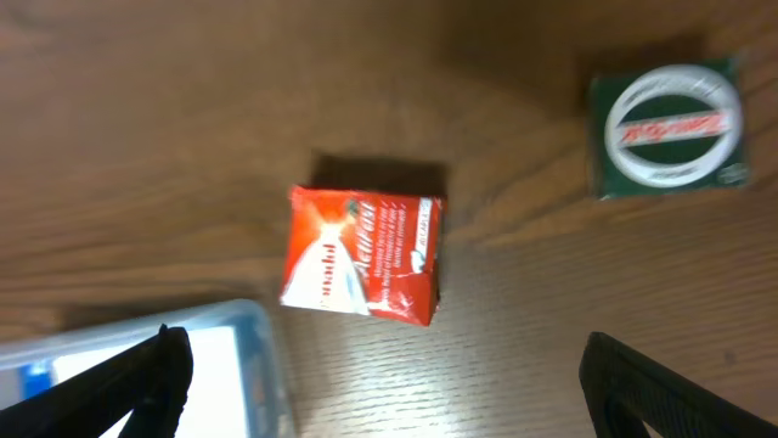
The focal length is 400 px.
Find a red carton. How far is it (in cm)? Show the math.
Location: (362, 241)
Endpoints: (289, 247), (436, 262)
Apparent size = √((436 − 289)² + (262 − 247)²) = 148 px
Actual size ≈ 8.4 cm
Distance = focal length × actual size ÷ apparent size = 400 × 8.4 ÷ 148 = 22.7 cm
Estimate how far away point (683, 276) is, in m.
0.214
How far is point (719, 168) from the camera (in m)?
0.185
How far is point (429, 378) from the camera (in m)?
0.246
